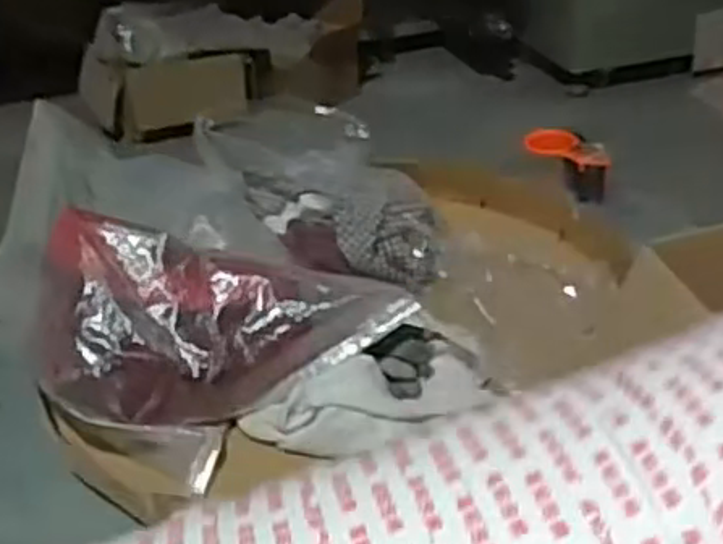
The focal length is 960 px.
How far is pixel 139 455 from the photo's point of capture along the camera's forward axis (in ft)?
3.249

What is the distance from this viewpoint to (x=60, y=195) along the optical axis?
1.103 meters

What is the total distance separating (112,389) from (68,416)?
3.18 inches

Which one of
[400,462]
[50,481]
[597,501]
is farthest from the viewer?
[50,481]

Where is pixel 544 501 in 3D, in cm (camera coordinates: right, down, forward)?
(5.9, 7.3, 30.4)

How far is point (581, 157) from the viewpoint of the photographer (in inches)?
54.41

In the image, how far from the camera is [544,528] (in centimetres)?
29.8

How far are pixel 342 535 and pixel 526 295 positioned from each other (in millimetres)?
820

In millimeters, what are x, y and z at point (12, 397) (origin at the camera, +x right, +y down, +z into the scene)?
(-376, 136, 1043)

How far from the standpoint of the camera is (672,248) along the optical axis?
38.05 inches

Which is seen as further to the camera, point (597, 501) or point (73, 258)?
point (73, 258)

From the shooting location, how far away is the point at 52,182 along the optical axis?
1125mm

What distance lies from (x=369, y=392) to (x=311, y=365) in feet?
0.225

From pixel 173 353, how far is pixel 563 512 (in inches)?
28.98

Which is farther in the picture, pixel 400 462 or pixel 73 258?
pixel 73 258

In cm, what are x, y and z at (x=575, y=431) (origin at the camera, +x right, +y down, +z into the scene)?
(7.3, 5.4, 32.4)

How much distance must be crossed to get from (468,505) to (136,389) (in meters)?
0.724

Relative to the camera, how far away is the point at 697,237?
0.957m

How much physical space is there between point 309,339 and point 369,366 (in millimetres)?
70

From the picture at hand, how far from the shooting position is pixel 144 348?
0.984m

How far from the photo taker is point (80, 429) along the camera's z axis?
3.319 ft

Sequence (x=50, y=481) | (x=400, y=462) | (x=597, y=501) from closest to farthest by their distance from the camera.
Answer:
(x=597, y=501) → (x=400, y=462) → (x=50, y=481)

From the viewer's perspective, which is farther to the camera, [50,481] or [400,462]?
[50,481]
